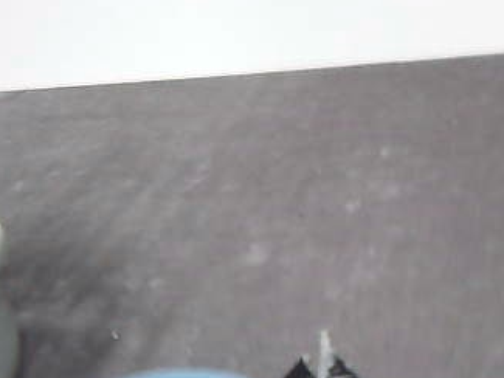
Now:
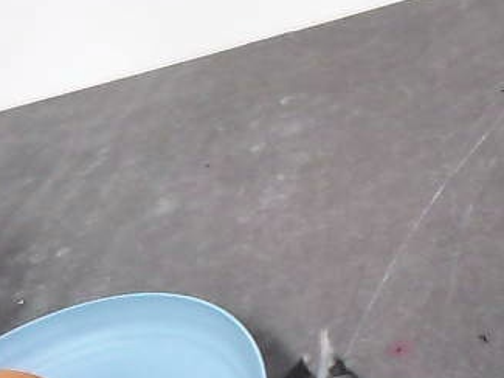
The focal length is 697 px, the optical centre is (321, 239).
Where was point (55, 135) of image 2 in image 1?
[157, 132]
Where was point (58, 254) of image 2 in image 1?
[152, 285]
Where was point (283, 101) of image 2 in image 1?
[383, 152]
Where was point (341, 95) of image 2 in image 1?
[443, 162]
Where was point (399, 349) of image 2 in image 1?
out of view
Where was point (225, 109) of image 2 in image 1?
[325, 146]
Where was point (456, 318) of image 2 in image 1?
out of view
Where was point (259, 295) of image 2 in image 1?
out of view
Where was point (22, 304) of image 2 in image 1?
[116, 338]
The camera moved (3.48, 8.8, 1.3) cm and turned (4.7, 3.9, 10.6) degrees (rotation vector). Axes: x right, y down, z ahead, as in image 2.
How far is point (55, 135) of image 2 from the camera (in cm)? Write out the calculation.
Match in image 1: (157, 132)
Lens distortion: small
With the camera's turn undone = (157, 132) rotated by (-4.7, -3.9, -10.6) degrees = (96, 225)
Shift in y = 225 - 135 = 90 px
Pixels from centre = 225 - 239 = -14 px
Depth = (focal length × move down - pixels from centre × move ahead) / shift = (697 × 8.8 - (-14) × 1.3) / 90 = (6133.6 - (-18.2)) / 90 = 6151.8 / 90 = 68.4 cm
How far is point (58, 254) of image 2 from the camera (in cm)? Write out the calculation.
Match in image 1: (152, 285)
Lens distortion: small
With the camera's turn undone = (152, 285) rotated by (-4.7, -3.9, -10.6) degrees = (116, 380)
Shift in y = 380 - 254 = 126 px
Pixels from centre = 380 - 239 = 141 px
Depth = (focal length × move down - pixels from centre × move ahead) / shift = (697 × 8.8 - 141 × 1.3) / 126 = (6133.6 - 183.3) / 126 = 5950.3 / 126 = 47.2 cm
